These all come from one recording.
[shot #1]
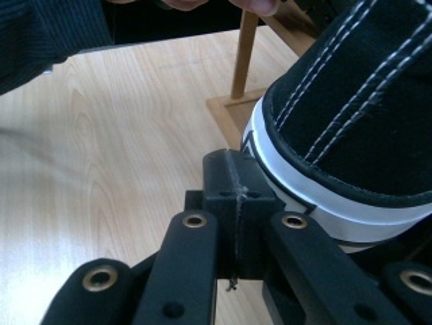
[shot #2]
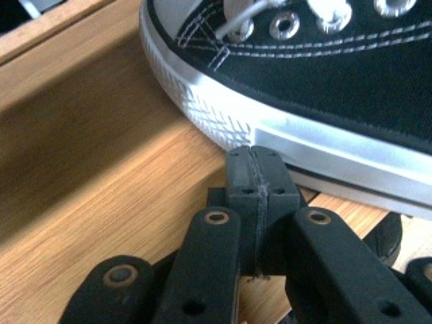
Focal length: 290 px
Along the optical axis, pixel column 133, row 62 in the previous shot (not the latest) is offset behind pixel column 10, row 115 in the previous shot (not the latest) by 3.8 in.
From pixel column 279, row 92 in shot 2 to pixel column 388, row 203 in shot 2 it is 2.3 in.
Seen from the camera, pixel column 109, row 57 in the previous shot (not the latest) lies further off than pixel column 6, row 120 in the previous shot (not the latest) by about 4.1 in.
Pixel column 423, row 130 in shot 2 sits 3.8 in from the camera.
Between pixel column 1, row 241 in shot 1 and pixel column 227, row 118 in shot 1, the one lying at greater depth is pixel column 227, row 118 in shot 1.
